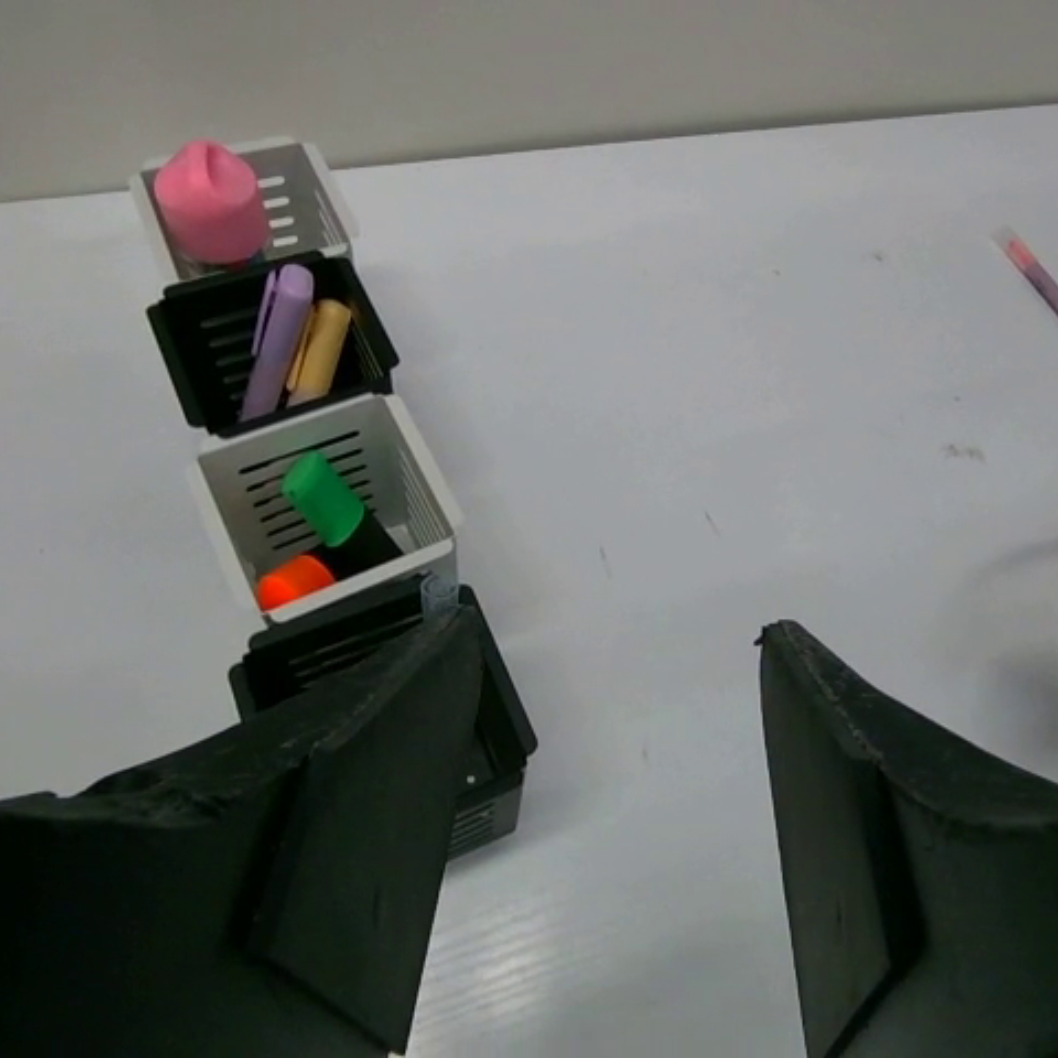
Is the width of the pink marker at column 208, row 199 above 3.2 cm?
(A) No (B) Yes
(B) Yes

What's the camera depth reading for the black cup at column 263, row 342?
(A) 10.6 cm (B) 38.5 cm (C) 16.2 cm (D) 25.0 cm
(B) 38.5 cm

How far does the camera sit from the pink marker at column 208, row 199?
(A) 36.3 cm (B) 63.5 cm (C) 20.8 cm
(A) 36.3 cm

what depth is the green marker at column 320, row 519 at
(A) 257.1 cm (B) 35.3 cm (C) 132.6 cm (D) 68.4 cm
(B) 35.3 cm

